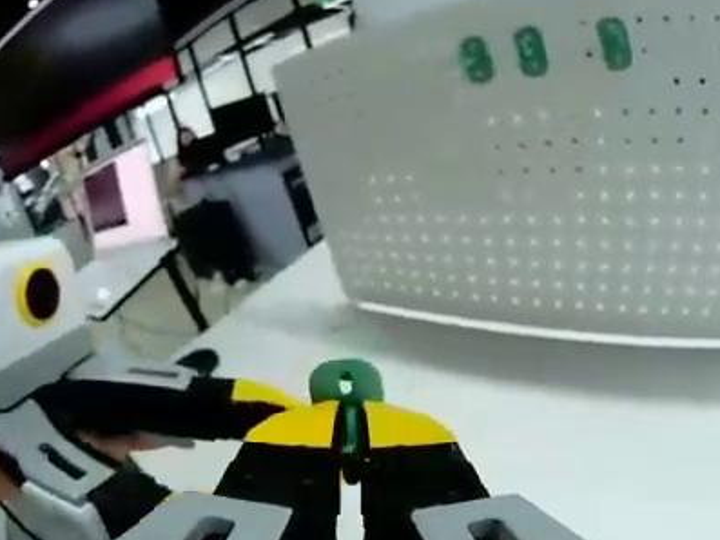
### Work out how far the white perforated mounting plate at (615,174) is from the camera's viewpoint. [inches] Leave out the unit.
11.1

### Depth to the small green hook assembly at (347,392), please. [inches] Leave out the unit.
4.9

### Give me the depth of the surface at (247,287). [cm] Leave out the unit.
264.8

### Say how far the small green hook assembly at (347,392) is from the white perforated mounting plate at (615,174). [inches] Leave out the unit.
12.1

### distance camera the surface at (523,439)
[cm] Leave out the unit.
31.7

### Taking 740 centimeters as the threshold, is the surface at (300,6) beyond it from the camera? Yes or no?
no

